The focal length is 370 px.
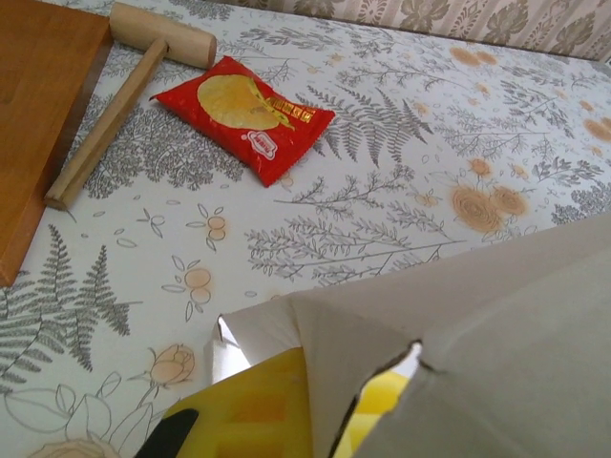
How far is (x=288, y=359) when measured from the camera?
8.4 centimetres

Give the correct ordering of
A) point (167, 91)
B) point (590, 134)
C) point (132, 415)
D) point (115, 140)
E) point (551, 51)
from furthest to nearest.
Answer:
point (551, 51) > point (590, 134) > point (167, 91) > point (115, 140) > point (132, 415)

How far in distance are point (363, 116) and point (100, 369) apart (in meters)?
0.263

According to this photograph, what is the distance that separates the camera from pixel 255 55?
1.074 feet

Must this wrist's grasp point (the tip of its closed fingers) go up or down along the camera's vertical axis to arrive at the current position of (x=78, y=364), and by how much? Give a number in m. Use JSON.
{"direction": "down", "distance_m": 0.022}

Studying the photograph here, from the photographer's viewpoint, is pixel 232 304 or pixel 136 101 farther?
pixel 136 101

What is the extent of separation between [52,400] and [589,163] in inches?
18.96

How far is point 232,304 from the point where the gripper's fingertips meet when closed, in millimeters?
103

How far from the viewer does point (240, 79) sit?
0.272m

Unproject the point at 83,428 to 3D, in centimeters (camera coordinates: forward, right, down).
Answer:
(14.2, -8.7, 7.7)

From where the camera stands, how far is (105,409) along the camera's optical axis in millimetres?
148

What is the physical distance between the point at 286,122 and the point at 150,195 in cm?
11.2

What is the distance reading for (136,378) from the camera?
15.7cm

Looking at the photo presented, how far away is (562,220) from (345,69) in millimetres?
237

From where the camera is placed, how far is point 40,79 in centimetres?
21.7

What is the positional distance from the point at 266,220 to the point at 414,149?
0.157 metres

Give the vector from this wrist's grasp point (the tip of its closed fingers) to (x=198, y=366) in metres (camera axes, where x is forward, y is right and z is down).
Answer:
(0.073, -0.052, 0.028)

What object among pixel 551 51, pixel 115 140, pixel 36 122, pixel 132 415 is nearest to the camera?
pixel 132 415

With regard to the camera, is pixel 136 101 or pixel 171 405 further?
pixel 136 101

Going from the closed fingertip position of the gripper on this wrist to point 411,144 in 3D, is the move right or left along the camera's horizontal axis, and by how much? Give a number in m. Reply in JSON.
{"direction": "right", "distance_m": 0.086}

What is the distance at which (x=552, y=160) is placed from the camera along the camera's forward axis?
1.204 ft

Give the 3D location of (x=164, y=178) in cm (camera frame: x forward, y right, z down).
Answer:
(22.2, -8.6, -3.0)

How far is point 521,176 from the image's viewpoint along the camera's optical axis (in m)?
0.334

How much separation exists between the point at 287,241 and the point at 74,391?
0.124 metres

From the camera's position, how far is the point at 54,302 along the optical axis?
0.166m

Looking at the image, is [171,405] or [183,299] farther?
[183,299]

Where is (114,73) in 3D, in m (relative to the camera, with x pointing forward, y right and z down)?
(0.262, -0.139, -0.111)
